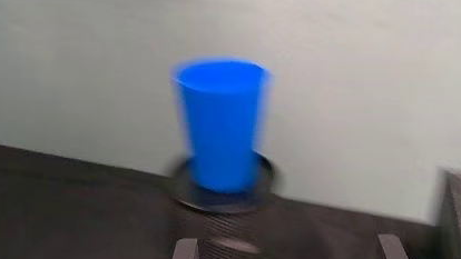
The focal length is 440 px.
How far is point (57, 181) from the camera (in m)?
0.484
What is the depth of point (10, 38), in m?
0.847
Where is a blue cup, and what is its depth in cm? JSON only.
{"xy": [211, 99], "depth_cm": 27.4}
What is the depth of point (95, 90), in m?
0.845
